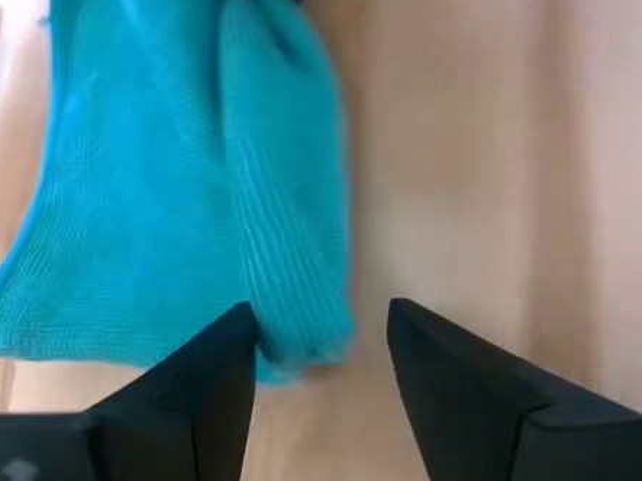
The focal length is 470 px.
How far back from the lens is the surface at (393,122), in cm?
Roughly 14.1 cm
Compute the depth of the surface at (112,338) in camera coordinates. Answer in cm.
Roughly 13.9 cm
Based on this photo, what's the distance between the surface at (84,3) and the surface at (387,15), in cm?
Roughly 11.5 cm
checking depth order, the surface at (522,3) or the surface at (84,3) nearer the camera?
The surface at (522,3)
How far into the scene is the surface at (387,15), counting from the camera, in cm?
Roughly 14.8 cm
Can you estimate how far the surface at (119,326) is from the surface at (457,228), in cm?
Roughly 10.3 cm
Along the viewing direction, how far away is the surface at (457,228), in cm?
Roughly 13.0 cm
